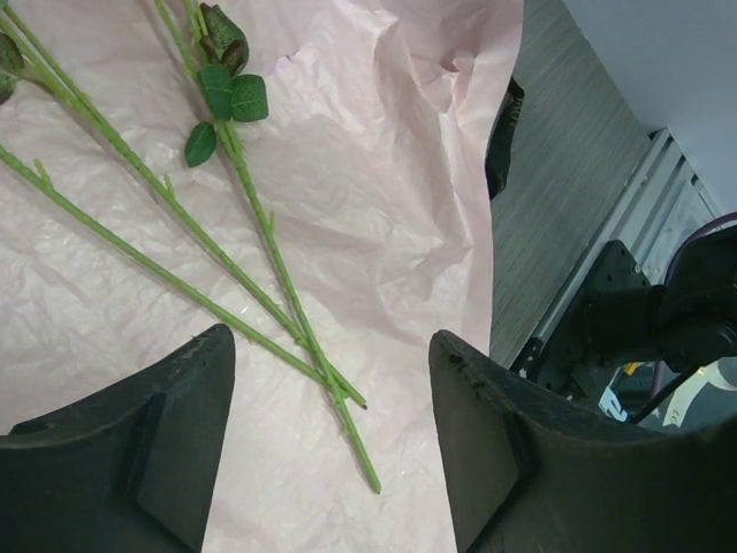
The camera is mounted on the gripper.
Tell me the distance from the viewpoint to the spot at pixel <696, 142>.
61.2 centimetres
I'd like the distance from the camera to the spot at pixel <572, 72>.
54.2 centimetres
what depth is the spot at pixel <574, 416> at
8.2 centimetres
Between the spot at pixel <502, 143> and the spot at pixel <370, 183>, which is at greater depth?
The spot at pixel <502, 143>
